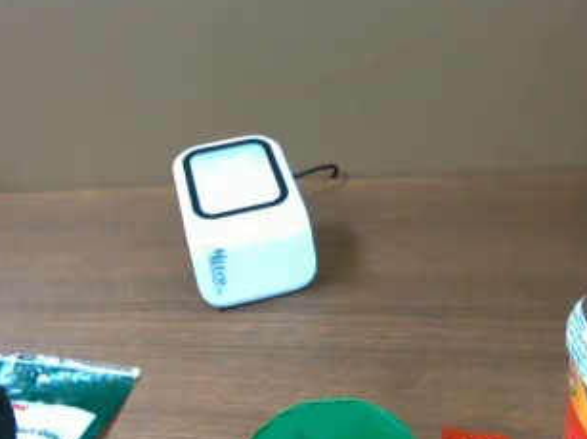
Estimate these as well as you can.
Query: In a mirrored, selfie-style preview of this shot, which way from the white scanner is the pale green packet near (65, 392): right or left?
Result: Right.
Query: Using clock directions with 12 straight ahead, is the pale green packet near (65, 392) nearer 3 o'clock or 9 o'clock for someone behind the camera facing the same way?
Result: 9 o'clock.
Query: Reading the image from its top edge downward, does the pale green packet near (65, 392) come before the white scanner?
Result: No.
